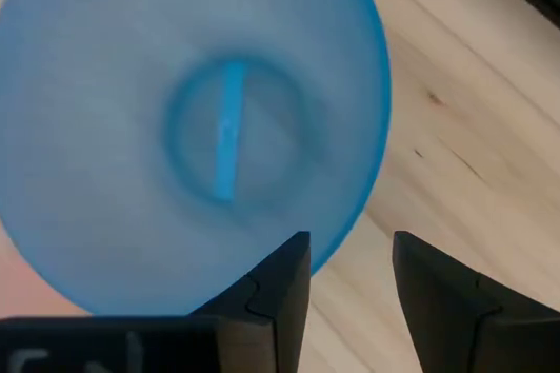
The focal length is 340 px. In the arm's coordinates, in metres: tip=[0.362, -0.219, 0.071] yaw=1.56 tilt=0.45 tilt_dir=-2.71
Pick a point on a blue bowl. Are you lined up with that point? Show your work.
Blue bowl: pixel (180, 131)
Where the gripper would land: (374, 226)
Offset right in the picture ~ -0.115 m
Offset up in the picture ~ 0.055 m
Picture right, in the arm's axes = (cos(yaw), sin(yaw)) = (cos(1.56), sin(1.56)) = (0.011, 1.000)
Picture up, in the arm's axes = (-sin(yaw), cos(yaw)) = (-1.000, 0.011)
Move = offset right * picture right + offset up * picture up = -0.115 * (0.011, 1.000) + 0.055 * (-1.000, 0.011) = (-0.056, -0.114) m
New position = tip + move = (0.362, -0.219) + (-0.056, -0.114) = (0.306, -0.333) m
Distance to move = sqrt((-0.056)**2 + (-0.114)**2) = 0.127 m
Lined up (within 0.02 m)? 0.127 >= 0.02, so no
